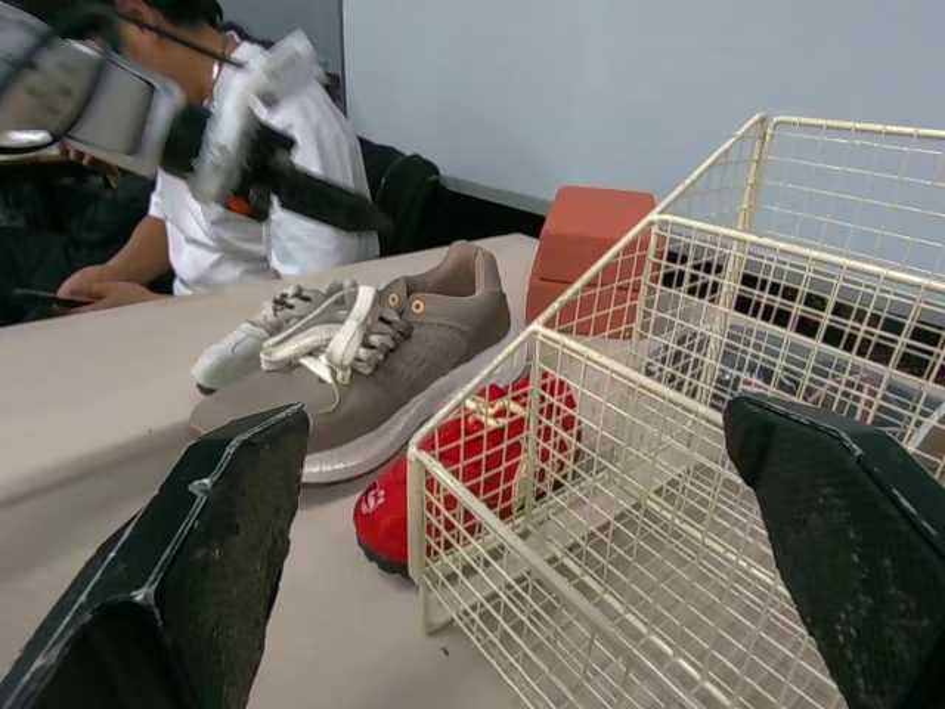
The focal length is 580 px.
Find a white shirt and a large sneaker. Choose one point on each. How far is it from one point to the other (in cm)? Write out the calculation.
White shirt: at (217, 247), depth: about 88.1 cm
Large sneaker: at (228, 361), depth: about 42.8 cm
Difference in the image plane: about 27.0 cm
Depth difference = 88.1 - 42.8 = 45.3 cm
Straight-line distance = sqrt(difference in the image plane^2 + depth difference^2) = sqrt(27.0^2 + 45.3^2) = 52.7 cm
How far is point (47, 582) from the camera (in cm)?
28.2
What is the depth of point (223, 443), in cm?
7.4
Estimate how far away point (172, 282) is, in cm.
98.4
